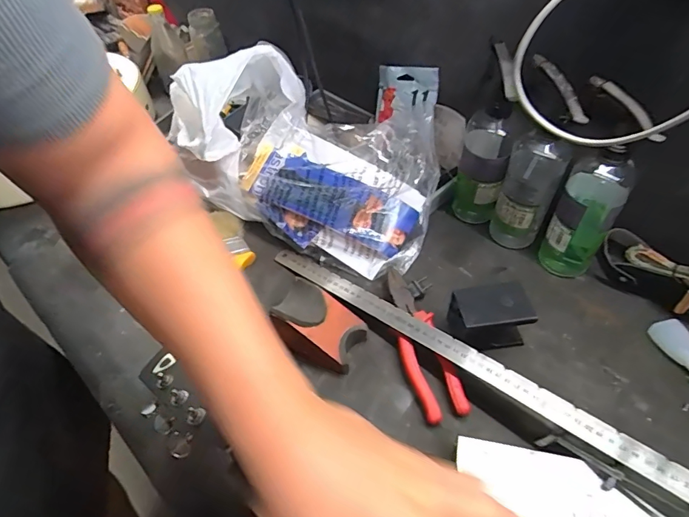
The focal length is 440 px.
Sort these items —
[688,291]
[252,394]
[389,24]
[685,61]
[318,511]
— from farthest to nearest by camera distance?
[389,24]
[688,291]
[685,61]
[252,394]
[318,511]

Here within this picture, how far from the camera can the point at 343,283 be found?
1.890ft

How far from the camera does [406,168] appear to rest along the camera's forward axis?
59.8cm

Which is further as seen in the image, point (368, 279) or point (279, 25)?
point (279, 25)

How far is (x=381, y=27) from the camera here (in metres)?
0.649

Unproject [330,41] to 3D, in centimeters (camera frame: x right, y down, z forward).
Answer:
(-2.3, -35.1, 70.7)

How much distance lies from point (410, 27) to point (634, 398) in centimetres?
54.7

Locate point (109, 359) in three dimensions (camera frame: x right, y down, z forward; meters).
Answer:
(-0.291, 0.125, 0.540)

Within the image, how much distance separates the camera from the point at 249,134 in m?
0.658

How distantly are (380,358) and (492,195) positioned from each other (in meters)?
0.274

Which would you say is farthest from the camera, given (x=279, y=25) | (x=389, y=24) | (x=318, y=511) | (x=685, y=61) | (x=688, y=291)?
(x=279, y=25)

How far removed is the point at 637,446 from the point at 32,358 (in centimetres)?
66.9

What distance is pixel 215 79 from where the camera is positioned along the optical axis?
537 mm

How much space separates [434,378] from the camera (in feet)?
1.623

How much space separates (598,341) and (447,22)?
1.465ft

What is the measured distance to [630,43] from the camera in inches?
17.86

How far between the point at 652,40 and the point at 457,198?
0.950 feet

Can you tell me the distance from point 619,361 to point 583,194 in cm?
20.2

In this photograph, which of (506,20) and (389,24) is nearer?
(506,20)

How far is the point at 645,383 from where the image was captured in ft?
1.573

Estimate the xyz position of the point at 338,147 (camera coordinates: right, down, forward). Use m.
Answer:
(-0.010, -0.167, 0.655)

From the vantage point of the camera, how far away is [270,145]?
652 millimetres

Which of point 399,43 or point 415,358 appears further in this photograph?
point 399,43
